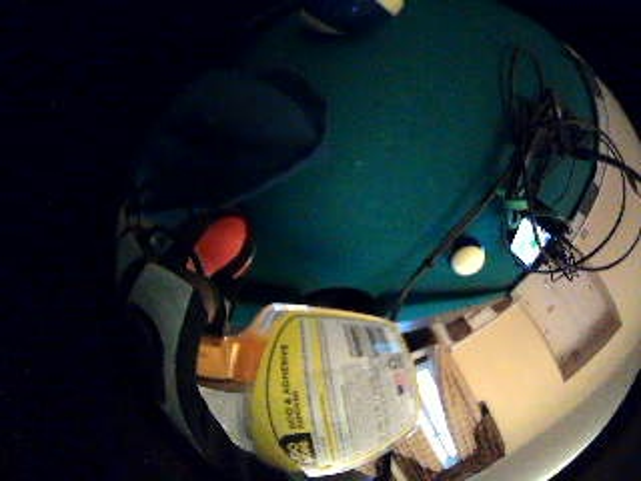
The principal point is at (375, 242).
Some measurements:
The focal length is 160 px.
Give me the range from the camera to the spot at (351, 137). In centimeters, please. 10 centimeters or so.
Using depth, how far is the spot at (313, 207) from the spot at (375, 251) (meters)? Approximately 0.08 meters.
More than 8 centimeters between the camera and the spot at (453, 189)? Yes
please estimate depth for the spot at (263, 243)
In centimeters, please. 13 centimeters, roughly.
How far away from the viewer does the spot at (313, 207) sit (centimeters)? About 13 centimeters from the camera.
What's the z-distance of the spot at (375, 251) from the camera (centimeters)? Close to 18 centimeters.
